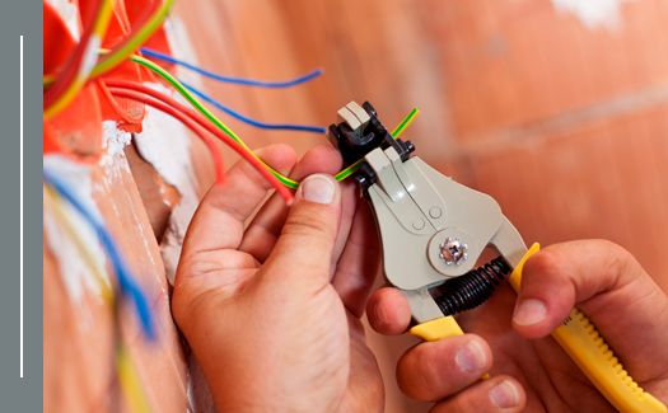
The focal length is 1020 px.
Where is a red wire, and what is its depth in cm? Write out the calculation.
Location: (196, 118)
Edges: (110, 79), (292, 195)
Size in the image = sqrt((292 - 110)**2 + (195 - 79)**2) = 216 px
Actual size ~ 9.7 cm
Depth = focal length * actual size / size in the image = 1020 * 9.7 / 216 = 45.8 cm
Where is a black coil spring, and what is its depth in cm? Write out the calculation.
Location: (470, 287)
Edges: (438, 305), (509, 266)
Size in the image = sqrt((509 - 438)**2 + (305 - 266)**2) = 81 px
Actual size ~ 4.3 cm
Depth = focal length * actual size / size in the image = 1020 * 4.3 / 81 = 54.1 cm
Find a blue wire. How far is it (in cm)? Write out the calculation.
Location: (233, 79)
Edges: (141, 51), (321, 74)
Size in the image = sqrt((321 - 141)**2 + (74 - 51)**2) = 181 px
Actual size ~ 9.5 cm
Depth = focal length * actual size / size in the image = 1020 * 9.5 / 181 = 53.5 cm
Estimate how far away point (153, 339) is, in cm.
46.1
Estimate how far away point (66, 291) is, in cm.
39.4
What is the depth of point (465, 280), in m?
0.535
